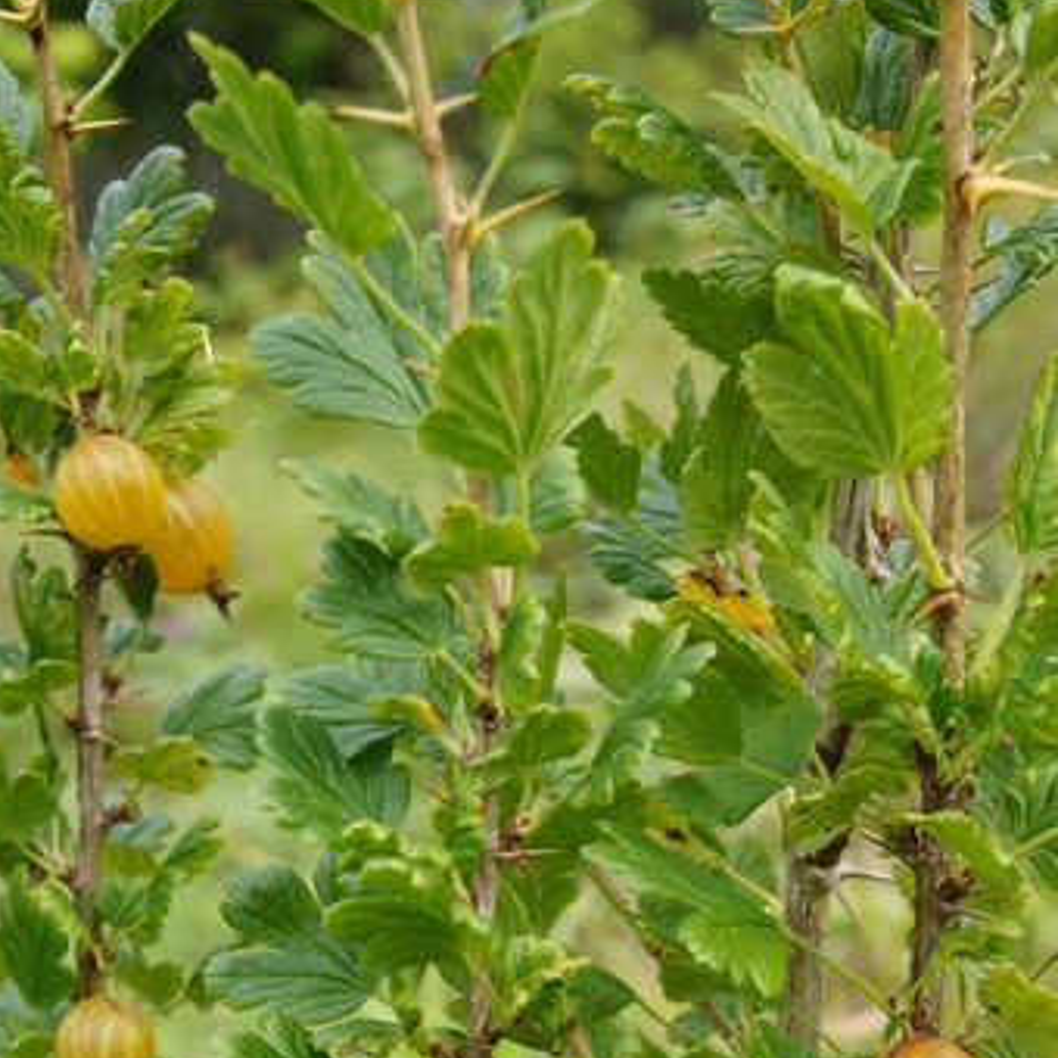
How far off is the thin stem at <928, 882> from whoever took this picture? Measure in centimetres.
~47.5 cm.

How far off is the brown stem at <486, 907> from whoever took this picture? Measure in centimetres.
~45.9 cm.

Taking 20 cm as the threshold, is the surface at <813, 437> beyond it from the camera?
Yes.

